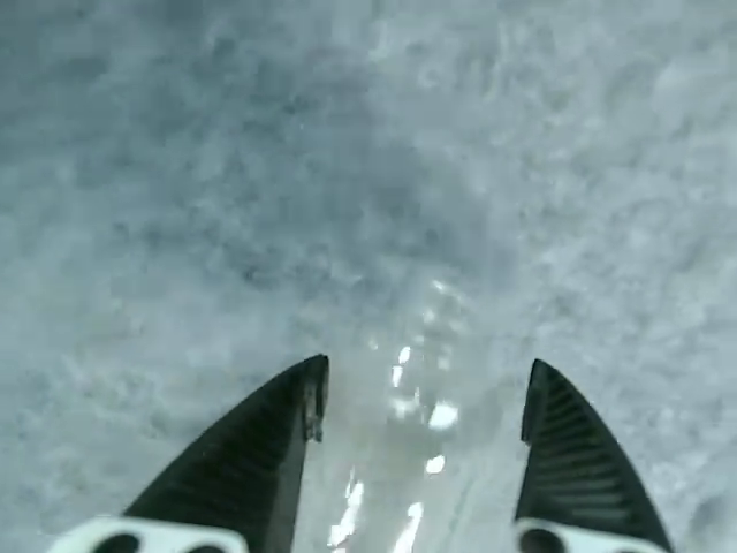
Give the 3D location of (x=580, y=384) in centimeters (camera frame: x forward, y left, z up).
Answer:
(14.3, -5.5, -2.9)

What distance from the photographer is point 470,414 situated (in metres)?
0.15

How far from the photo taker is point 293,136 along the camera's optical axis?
0.393 feet

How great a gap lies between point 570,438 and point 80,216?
4.76 inches

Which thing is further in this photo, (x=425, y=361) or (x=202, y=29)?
(x=425, y=361)

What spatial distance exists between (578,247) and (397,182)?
48 millimetres

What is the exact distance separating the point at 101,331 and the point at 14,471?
57 mm

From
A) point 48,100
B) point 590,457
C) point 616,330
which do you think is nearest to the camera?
point 590,457

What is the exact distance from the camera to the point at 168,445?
149mm

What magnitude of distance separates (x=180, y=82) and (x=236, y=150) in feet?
0.06

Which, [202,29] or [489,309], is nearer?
[202,29]

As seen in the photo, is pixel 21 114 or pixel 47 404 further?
pixel 47 404

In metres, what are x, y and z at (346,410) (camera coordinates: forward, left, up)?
(0.145, 0.010, -0.037)

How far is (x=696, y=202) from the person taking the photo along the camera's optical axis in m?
0.13

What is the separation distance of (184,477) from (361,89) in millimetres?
85

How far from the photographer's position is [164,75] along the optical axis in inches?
4.53

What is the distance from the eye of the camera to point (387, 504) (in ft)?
0.51

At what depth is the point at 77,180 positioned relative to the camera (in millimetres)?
123

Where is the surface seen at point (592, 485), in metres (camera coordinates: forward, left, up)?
(0.089, -0.036, -0.036)

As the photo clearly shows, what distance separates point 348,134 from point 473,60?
3.2 centimetres

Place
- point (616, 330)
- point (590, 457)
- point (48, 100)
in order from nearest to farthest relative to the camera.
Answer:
point (590, 457), point (48, 100), point (616, 330)

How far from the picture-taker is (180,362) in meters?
0.14

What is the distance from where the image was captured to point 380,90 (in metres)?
0.12
